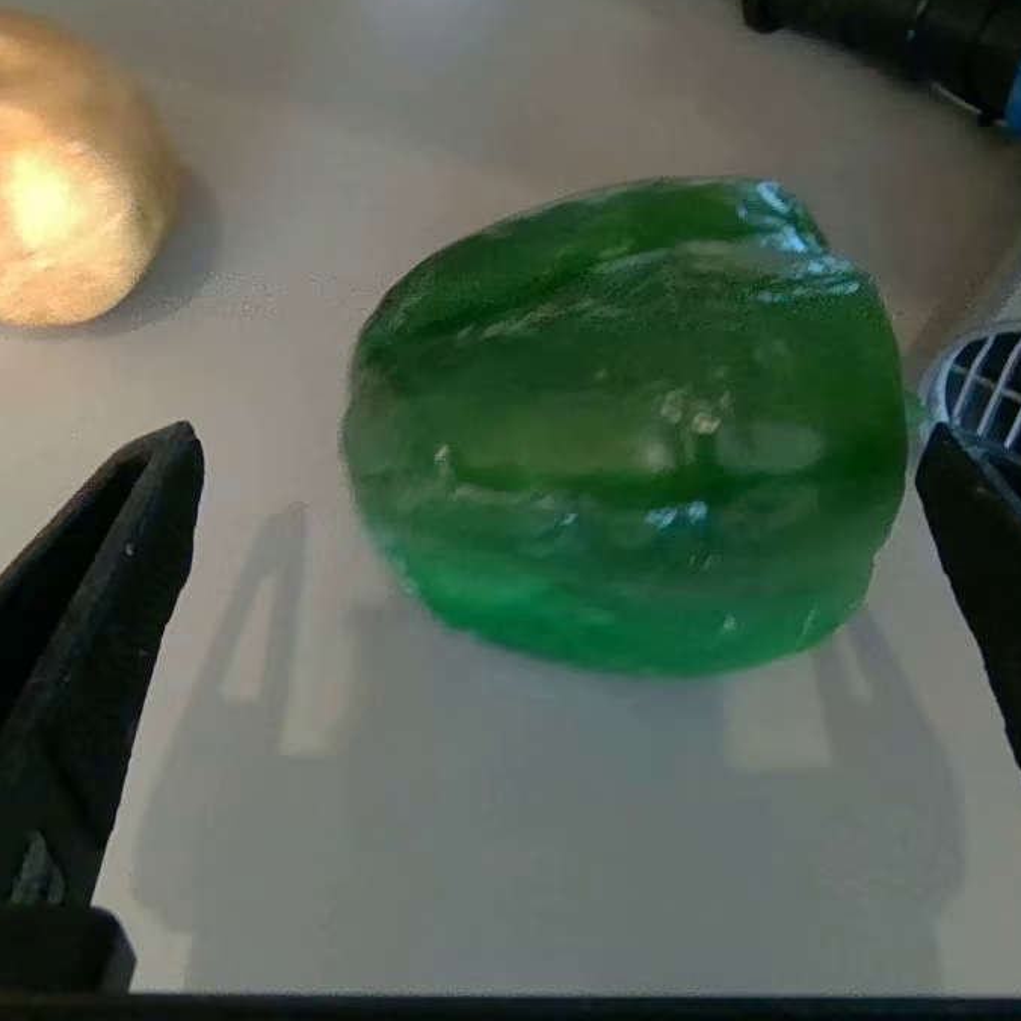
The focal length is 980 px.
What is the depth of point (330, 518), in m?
0.199
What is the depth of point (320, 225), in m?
0.250
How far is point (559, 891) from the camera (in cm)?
15.8
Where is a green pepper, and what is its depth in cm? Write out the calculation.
Pixel: (626, 422)
Edges: (349, 468), (902, 399)
Span in pixels = sqrt((902 - 349)^2 + (468 - 399)^2) = 557 px
Actual span ≈ 7.8 cm
Depth = focal length * actual span / span in pixels = 980 * 7.8 / 557 = 13.7 cm
